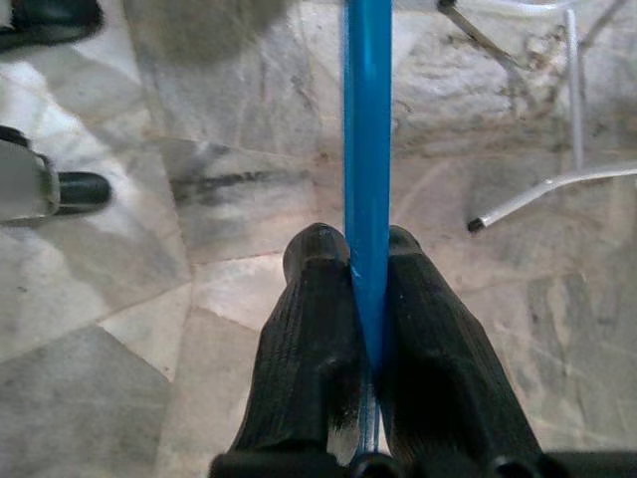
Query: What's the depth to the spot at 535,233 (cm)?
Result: 94.9 centimeters
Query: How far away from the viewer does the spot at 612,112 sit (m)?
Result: 1.003 meters
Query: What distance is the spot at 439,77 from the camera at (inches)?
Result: 33.3 inches
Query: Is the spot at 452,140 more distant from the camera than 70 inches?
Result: no
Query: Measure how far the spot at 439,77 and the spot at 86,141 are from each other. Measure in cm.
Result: 68.4 centimeters
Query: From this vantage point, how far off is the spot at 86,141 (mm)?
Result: 647 millimeters
